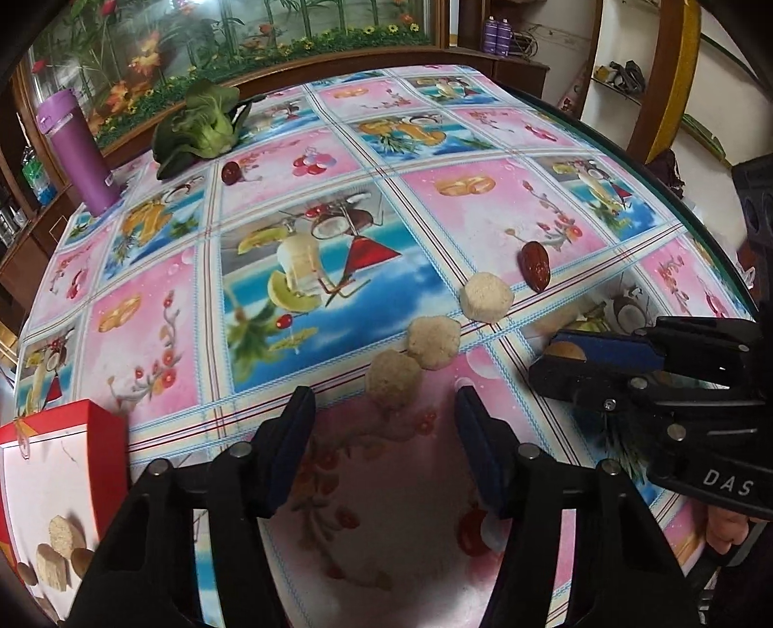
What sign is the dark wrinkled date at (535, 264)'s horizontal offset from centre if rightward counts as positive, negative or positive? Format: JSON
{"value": "positive"}
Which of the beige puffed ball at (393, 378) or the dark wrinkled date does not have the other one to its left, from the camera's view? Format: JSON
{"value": "the beige puffed ball"}
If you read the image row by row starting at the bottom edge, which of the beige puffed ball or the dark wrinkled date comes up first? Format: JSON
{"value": "the beige puffed ball"}
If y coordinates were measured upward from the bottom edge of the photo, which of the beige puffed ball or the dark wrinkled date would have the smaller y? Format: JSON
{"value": "the beige puffed ball"}
